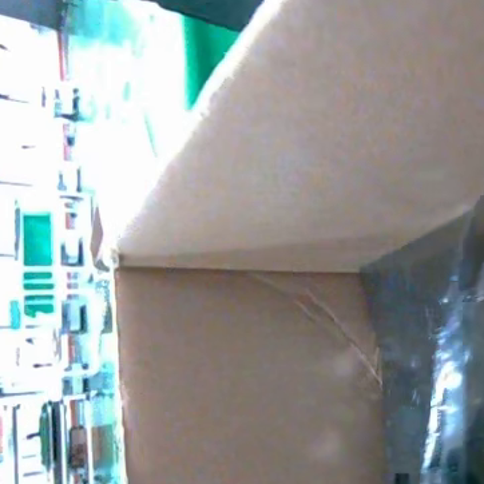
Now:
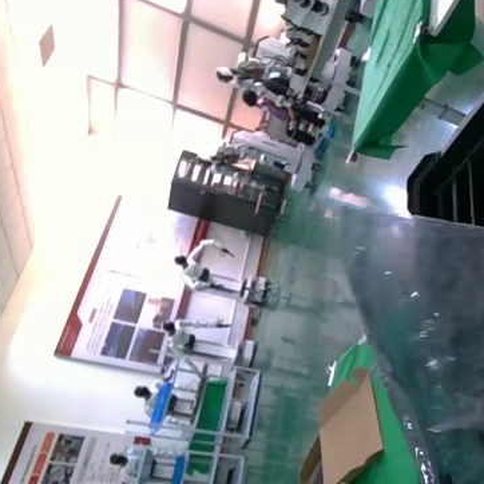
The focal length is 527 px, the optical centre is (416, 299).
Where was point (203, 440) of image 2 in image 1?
[38, 279]
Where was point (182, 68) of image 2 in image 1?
out of view
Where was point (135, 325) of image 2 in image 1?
out of view
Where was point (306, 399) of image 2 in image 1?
hidden
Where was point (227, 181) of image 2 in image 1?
out of view
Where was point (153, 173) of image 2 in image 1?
out of view
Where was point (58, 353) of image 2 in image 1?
out of view
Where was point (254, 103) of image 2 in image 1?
out of view
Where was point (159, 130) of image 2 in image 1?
out of view
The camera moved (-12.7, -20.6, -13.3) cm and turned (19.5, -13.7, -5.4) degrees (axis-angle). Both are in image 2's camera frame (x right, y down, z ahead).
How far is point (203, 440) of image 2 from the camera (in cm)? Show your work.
Match in image 1: (38, 279)
Lens distortion: too large to triangulate
Depth by eye ~ 623.8 cm
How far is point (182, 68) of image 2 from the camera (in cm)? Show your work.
Match in image 1: out of view, so can't triangulate
Depth by eye ~ 714.6 cm
